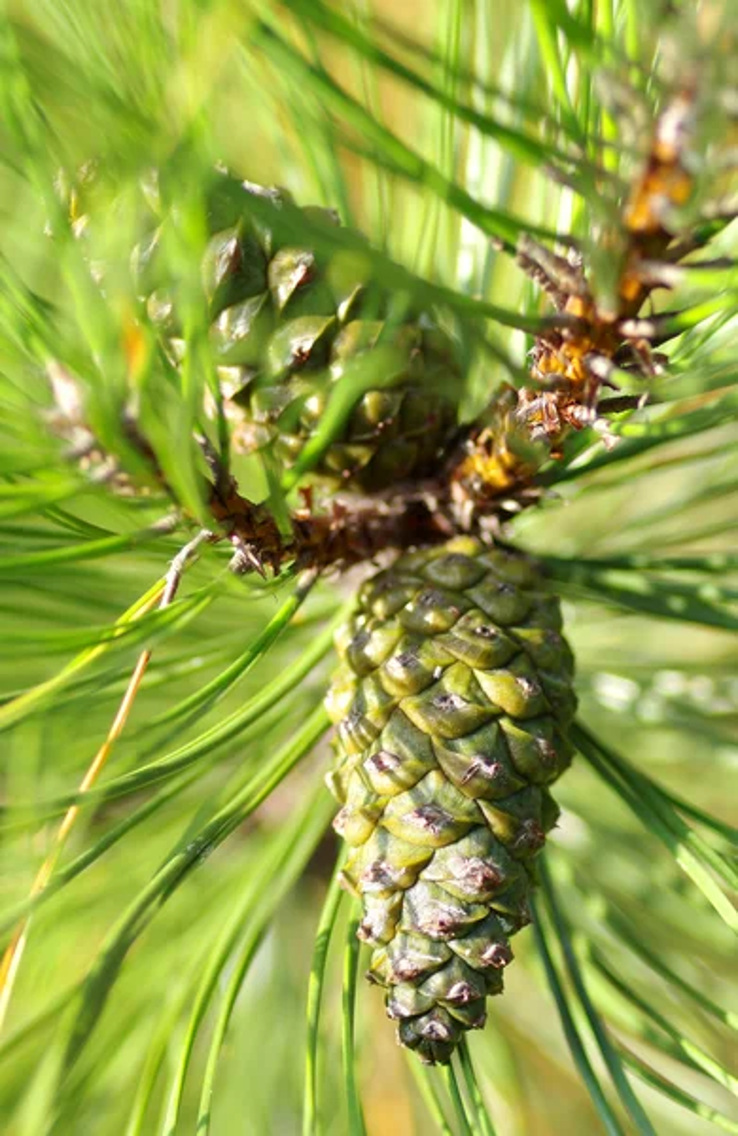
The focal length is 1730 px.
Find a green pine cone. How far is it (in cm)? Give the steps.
Pixel: (449, 773)
Endpoints: (430, 1061), (464, 538)
Size in pixels = √((464 - 430)² + (1061 - 538)²) = 524 px
True size ≈ 5.3 cm
Distance = focal length · true size / size in pixels = 1730 · 5.3 / 524 = 17.5 cm
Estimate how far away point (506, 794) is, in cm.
17.4
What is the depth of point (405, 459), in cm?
18.8
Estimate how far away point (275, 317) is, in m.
0.177
